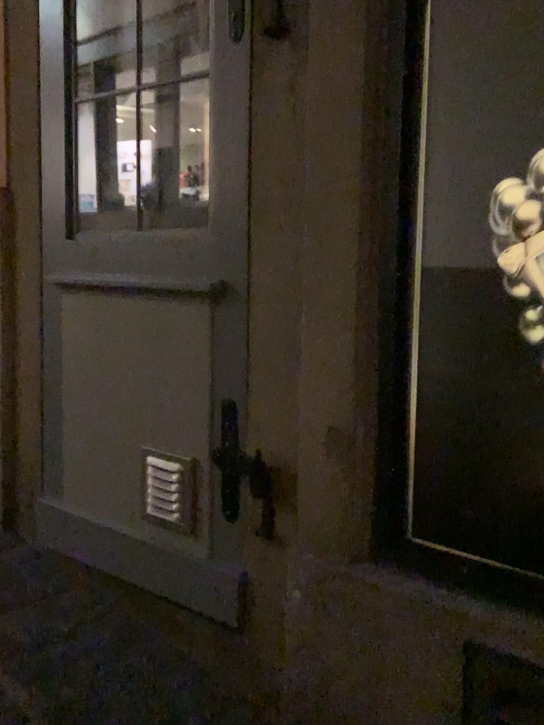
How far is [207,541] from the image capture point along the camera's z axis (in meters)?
2.11

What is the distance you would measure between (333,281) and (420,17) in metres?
0.55

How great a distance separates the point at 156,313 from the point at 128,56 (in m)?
0.73

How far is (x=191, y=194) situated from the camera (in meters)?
2.14

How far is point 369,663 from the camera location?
174cm

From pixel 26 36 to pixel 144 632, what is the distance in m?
1.76

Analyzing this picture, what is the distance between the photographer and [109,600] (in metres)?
2.34

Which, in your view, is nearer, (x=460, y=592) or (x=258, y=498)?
(x=460, y=592)

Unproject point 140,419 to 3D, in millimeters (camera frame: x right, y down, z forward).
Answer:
(-350, 151, 2234)

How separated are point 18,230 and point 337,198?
127cm

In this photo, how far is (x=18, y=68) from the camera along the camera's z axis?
2.51 meters

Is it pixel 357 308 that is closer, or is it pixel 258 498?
pixel 357 308

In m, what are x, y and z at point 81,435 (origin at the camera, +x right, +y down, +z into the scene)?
(-0.55, 0.21, 2.42)

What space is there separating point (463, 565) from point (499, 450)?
9.04 feet

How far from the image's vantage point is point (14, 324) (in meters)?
2.62

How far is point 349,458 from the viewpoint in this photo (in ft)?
5.83

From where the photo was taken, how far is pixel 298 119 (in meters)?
1.79

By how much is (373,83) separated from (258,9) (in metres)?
0.39

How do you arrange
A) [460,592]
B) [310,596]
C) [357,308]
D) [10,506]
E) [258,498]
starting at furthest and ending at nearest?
[10,506], [258,498], [310,596], [357,308], [460,592]

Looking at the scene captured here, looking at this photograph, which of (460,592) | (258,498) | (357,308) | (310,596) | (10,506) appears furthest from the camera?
(10,506)

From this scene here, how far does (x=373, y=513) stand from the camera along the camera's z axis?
1.79 metres

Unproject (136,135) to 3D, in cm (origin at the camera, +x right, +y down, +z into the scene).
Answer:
(-37, -62, 224)
